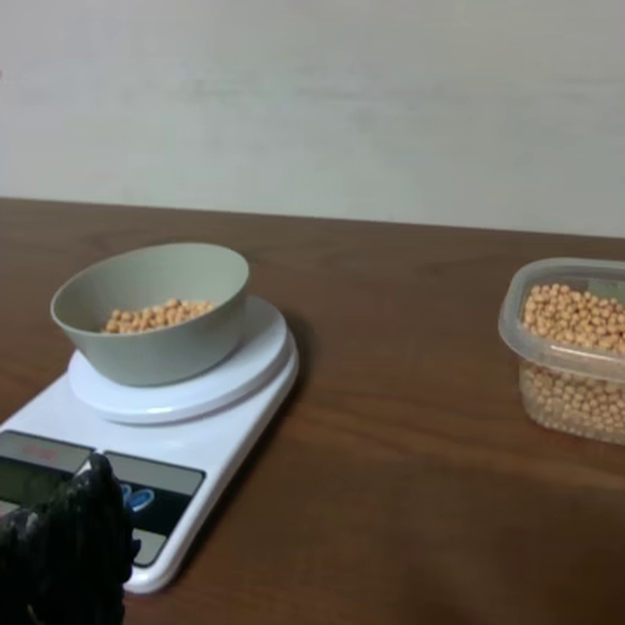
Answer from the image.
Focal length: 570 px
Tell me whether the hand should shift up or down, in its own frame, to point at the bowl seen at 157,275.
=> down
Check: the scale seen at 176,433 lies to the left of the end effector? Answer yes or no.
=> yes
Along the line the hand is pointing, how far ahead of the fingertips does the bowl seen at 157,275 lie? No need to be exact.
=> ~31 centimeters
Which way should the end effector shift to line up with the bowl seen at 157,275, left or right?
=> left
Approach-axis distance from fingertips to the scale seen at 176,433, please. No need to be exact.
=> ~20 centimeters
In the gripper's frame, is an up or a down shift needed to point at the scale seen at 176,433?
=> down
